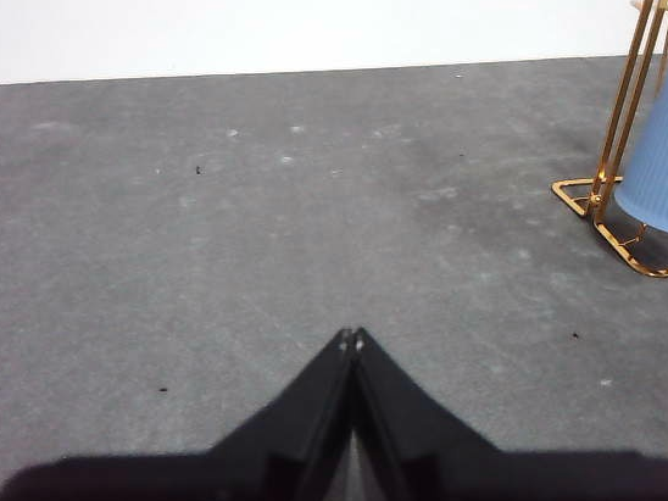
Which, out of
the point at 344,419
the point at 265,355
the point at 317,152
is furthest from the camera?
the point at 317,152

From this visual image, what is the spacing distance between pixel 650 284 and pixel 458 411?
6.55 inches

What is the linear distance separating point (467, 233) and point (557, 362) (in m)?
0.127

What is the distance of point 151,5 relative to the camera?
0.648 metres

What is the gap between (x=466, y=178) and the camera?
0.458 m

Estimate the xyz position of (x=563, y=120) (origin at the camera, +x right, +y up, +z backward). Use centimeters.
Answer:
(23.6, 13.4, -56.1)

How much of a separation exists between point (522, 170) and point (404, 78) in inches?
10.45

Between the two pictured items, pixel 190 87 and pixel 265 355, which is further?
pixel 190 87

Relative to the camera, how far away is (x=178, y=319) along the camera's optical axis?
0.320 m

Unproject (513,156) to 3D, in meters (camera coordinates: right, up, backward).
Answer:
(0.162, 0.085, -0.493)

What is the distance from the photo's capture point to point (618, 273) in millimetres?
349

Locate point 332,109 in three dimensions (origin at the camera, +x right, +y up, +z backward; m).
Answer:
(-0.002, 0.153, -0.594)

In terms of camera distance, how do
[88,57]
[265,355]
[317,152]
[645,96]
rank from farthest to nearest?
[88,57], [645,96], [317,152], [265,355]

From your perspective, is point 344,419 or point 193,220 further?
point 193,220

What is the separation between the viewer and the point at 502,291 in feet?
1.102

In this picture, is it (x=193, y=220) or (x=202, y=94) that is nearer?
(x=193, y=220)

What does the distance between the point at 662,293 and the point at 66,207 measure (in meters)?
0.415

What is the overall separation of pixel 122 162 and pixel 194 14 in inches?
10.51

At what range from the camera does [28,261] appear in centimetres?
36.9

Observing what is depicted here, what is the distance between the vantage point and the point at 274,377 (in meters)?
0.284

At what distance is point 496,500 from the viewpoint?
0.052 meters

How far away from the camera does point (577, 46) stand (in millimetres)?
740

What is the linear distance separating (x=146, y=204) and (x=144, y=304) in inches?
4.76
